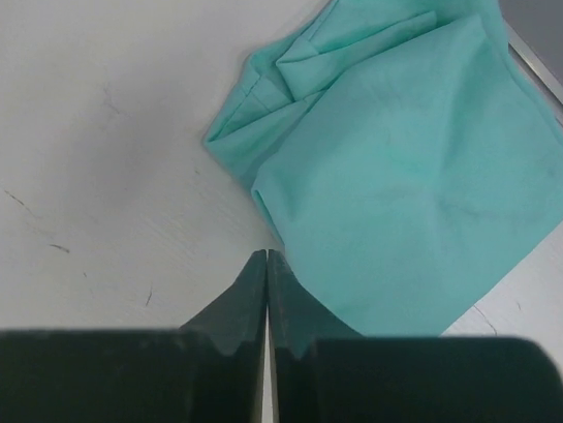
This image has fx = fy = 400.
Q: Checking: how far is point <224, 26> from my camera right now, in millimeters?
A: 252 mm
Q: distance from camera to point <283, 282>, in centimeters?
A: 11.0 cm
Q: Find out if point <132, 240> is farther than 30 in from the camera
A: no
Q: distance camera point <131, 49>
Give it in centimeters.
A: 24.7 cm
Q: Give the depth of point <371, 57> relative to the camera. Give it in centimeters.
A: 24.2 cm
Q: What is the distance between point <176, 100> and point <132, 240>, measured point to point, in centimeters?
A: 9.7 cm
